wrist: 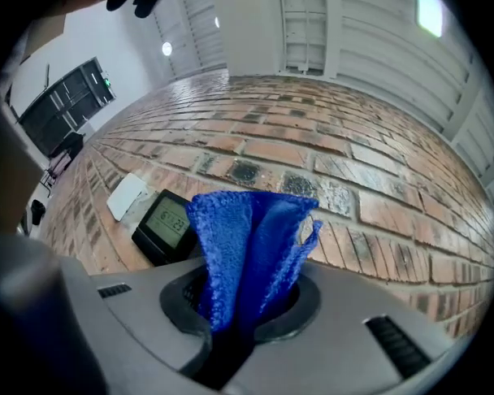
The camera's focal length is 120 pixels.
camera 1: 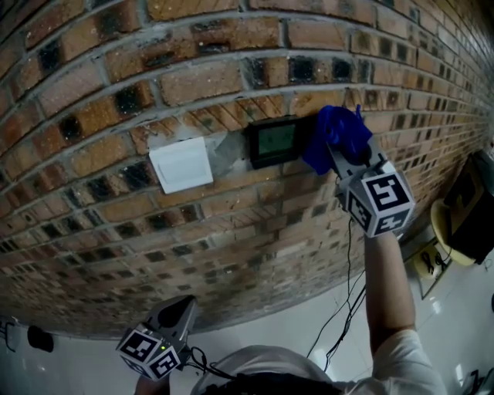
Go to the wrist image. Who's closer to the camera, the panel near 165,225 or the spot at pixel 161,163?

The panel near 165,225

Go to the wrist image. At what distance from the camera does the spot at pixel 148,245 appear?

Around 4.8 in

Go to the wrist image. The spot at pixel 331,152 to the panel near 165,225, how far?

Around 10.6 in

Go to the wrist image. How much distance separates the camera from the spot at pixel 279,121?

Around 9.7 in

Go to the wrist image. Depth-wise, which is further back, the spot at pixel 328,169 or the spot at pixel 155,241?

The spot at pixel 328,169

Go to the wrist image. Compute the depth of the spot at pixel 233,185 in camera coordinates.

Around 6.6 in

